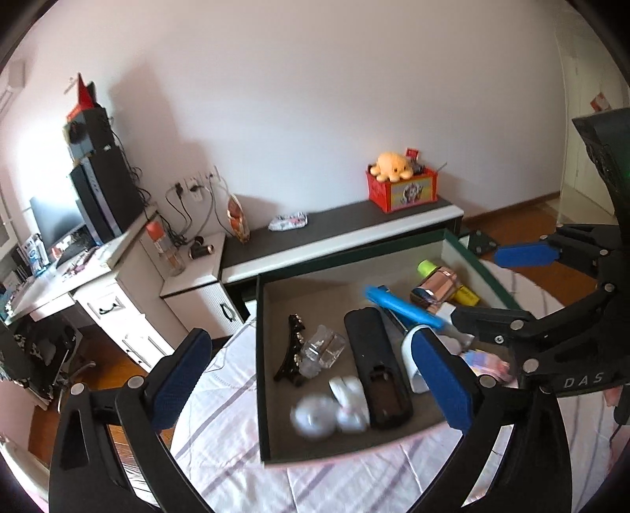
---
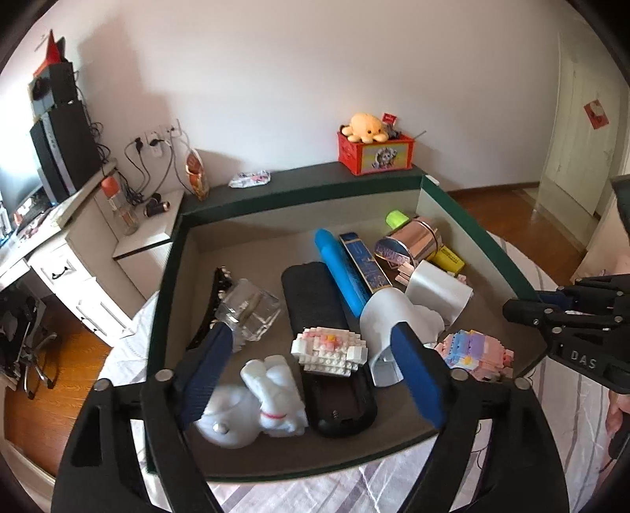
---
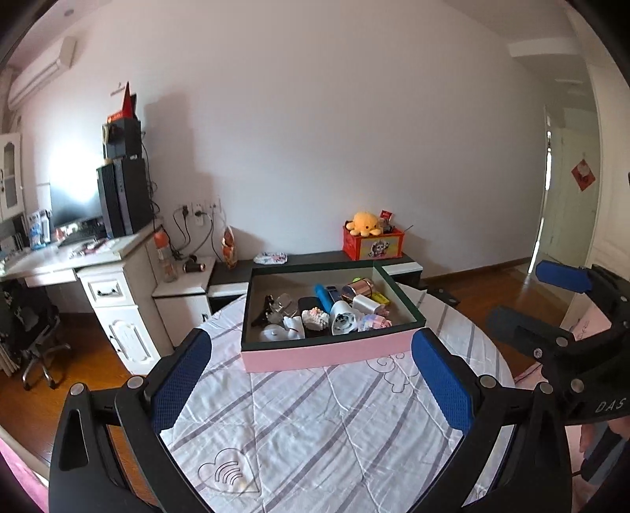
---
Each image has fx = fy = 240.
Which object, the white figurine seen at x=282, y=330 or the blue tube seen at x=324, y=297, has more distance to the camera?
blue tube
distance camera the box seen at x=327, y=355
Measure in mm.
331
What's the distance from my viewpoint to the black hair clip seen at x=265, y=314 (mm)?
435
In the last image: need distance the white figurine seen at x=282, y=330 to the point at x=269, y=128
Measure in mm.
1205
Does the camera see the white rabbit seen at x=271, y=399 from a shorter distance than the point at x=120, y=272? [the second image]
yes
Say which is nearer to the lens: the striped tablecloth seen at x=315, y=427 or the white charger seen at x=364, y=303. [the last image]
striped tablecloth
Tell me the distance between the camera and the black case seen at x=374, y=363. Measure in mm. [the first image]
226
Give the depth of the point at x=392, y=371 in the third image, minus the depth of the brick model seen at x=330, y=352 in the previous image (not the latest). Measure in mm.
189
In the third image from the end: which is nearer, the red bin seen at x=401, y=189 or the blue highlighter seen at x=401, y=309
blue highlighter
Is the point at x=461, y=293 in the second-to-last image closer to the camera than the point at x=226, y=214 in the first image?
yes
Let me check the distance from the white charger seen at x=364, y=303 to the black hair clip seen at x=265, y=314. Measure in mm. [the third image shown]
182
